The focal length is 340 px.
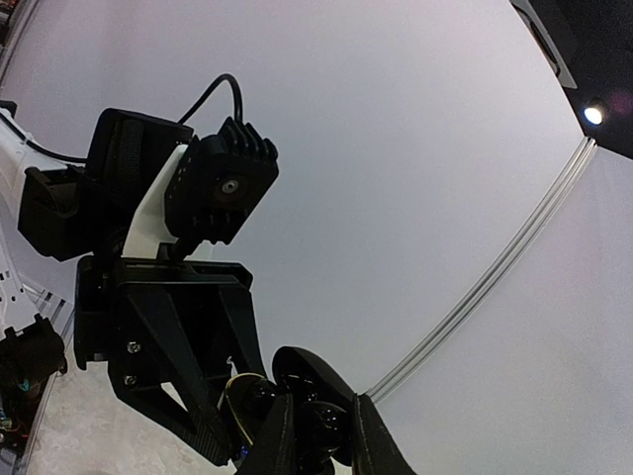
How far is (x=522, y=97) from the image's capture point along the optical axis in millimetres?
544

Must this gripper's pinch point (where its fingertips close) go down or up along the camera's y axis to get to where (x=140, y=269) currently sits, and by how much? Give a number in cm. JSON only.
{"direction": "up", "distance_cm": 3.7}

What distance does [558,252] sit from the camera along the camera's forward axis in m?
0.617

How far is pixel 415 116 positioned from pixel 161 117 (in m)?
0.395

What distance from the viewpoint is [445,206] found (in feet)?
2.019

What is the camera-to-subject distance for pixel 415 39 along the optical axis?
17.85 inches

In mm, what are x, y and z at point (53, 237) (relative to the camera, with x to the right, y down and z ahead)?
(-195, 1, 196)

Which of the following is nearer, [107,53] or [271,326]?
[107,53]

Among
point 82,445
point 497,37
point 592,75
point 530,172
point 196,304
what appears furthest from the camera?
point 592,75

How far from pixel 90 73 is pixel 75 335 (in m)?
0.412

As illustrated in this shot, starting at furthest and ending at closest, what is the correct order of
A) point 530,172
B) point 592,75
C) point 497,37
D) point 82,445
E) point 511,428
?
point 592,75
point 530,172
point 511,428
point 497,37
point 82,445

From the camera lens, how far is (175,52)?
38.8cm

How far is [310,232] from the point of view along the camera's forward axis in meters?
0.569

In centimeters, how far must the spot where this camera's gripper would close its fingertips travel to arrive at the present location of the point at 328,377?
1.7

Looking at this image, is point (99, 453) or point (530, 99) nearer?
point (99, 453)

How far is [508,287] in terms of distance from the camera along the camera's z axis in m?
0.688

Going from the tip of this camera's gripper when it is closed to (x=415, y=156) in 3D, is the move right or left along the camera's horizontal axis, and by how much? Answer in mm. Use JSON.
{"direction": "right", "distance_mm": 166}

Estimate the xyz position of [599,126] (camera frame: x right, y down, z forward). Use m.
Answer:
(2.345, -0.913, 2.020)

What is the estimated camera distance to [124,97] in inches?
15.57

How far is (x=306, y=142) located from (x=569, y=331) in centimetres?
61.3

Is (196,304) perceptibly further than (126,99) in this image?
No

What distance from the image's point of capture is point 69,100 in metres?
0.372

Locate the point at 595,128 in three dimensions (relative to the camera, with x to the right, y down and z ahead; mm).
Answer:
(2305, -894, 2038)

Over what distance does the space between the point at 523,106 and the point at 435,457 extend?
769 millimetres

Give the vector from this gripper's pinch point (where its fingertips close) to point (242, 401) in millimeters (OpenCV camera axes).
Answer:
(-27, 3, 10)

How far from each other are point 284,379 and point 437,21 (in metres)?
0.556

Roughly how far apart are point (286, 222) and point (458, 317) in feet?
1.604
